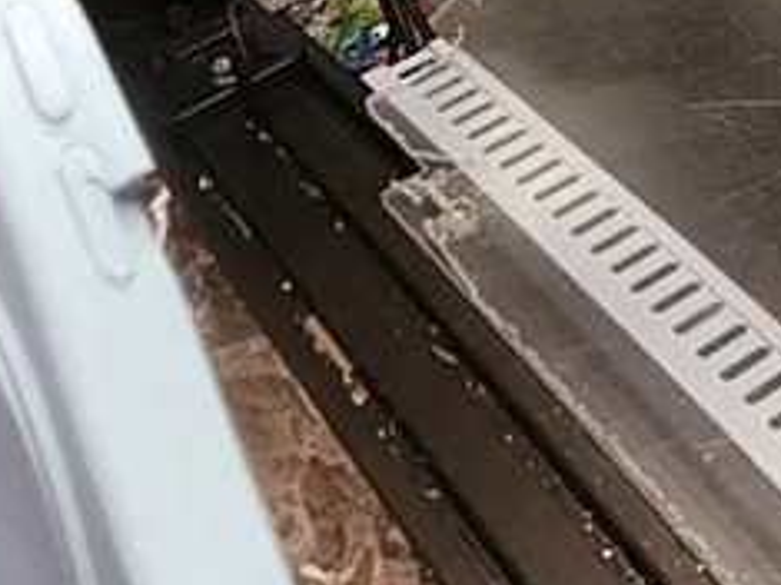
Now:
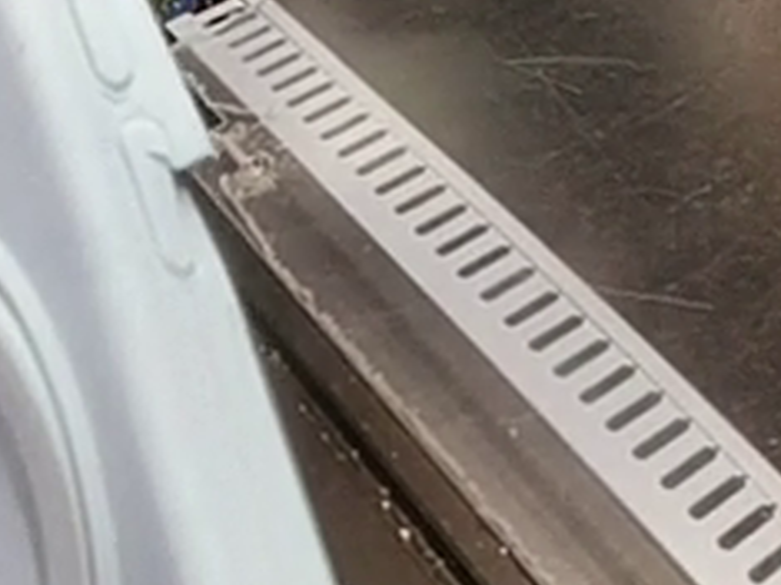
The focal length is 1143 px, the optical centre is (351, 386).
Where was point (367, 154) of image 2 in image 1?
[561, 198]
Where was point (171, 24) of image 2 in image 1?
[366, 76]
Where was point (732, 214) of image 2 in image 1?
out of view
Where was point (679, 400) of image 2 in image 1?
out of view
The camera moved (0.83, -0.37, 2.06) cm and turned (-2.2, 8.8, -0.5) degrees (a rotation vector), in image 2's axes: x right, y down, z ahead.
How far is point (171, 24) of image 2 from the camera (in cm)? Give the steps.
In image 1: (366, 76)
Lens distortion: too large to triangulate
Depth by eye ≈ 42.1 cm
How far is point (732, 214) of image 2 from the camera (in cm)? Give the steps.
In image 1: out of view, so can't triangulate
Depth by eye ≈ 32.8 cm
